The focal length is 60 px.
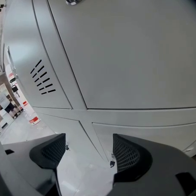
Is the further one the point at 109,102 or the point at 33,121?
the point at 33,121

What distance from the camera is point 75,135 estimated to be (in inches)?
6.85

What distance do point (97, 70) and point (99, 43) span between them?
0.025 metres

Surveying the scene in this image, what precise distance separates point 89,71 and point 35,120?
1.127m

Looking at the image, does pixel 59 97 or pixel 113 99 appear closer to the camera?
pixel 113 99

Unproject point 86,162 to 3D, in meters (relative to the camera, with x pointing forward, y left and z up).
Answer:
(0.363, 0.069, -0.499)

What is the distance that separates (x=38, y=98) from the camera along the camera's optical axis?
135mm

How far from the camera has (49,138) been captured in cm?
5.6

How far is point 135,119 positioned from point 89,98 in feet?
0.221

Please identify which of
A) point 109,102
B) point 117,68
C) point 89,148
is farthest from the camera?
point 89,148

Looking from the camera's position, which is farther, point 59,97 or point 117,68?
point 59,97

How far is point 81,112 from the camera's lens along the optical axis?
4.12 inches

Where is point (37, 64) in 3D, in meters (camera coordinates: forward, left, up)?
(0.079, 0.104, 0.062)

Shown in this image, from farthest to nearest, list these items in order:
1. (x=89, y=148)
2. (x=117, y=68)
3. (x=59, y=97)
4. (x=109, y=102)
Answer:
(x=89, y=148) > (x=59, y=97) > (x=109, y=102) > (x=117, y=68)

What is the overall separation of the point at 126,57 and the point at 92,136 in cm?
15.8

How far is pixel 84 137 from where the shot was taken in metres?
0.156

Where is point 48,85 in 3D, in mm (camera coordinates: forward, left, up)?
(94, 86, 24)

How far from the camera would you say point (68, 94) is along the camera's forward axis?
9.3cm

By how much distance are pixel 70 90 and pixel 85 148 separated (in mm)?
254

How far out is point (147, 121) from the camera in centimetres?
7.3

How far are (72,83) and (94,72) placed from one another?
0.036 metres

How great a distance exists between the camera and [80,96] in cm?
8.8

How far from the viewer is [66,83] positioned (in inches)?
3.29
